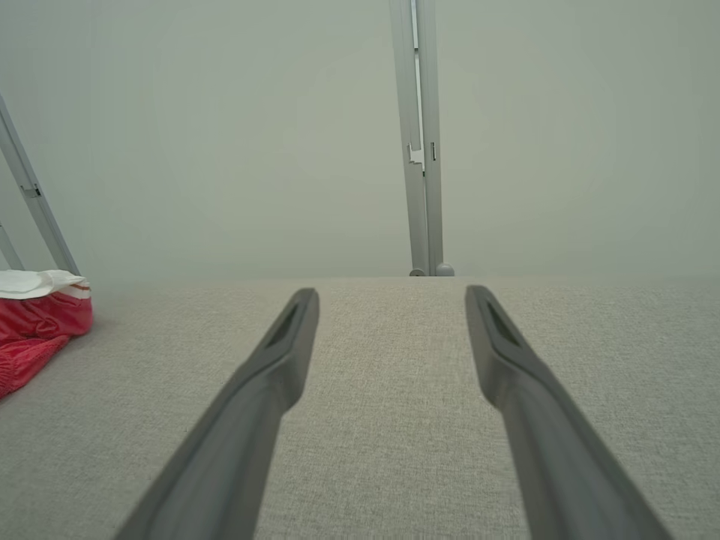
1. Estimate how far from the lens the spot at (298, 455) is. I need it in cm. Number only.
25.9
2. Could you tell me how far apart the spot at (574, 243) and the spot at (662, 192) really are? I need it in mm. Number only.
174
